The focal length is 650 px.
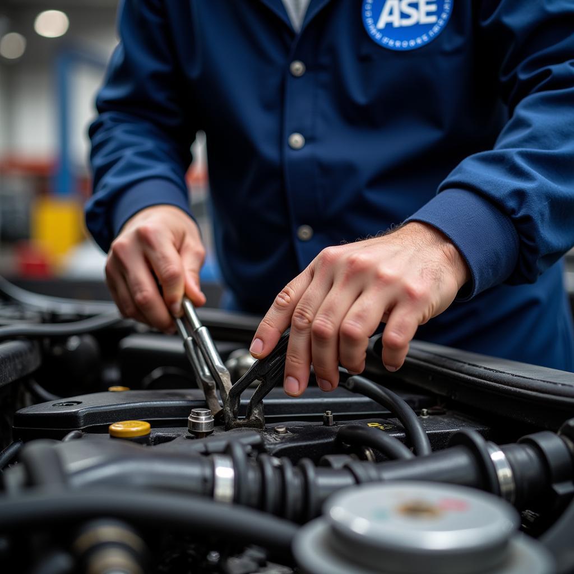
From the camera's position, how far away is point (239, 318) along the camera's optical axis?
100cm

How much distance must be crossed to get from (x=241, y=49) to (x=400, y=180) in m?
0.32

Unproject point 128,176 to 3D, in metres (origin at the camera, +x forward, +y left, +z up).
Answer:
(1.00, 0.24, 0.17)

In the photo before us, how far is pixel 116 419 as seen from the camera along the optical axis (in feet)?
2.04

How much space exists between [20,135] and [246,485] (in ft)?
43.5

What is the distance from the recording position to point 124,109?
1128 millimetres

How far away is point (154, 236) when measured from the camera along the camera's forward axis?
834 millimetres

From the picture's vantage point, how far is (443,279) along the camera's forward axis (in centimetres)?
61

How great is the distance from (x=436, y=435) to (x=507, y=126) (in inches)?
15.7

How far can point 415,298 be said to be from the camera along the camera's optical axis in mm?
563

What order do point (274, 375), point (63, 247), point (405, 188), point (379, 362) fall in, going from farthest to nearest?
1. point (63, 247)
2. point (405, 188)
3. point (379, 362)
4. point (274, 375)

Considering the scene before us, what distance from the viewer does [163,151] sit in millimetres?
1104

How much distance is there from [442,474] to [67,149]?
21.6 feet

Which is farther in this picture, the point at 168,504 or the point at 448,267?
the point at 448,267

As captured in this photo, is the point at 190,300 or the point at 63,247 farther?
the point at 63,247

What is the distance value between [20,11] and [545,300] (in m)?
12.3

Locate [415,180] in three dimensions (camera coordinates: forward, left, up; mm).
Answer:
(948, -189, 157)

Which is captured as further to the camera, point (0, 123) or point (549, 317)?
point (0, 123)

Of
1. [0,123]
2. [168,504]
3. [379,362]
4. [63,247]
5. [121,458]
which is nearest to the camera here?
[168,504]

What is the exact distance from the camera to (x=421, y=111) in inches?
36.3

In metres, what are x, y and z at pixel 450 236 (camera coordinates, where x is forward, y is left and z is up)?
(0.64, -0.16, 0.05)

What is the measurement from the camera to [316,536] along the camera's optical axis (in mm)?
308

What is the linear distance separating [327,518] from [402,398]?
13.8 inches
